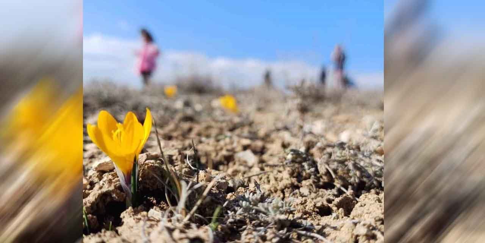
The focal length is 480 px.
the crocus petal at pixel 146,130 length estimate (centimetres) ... 3.4
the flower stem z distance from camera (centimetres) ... 38.2
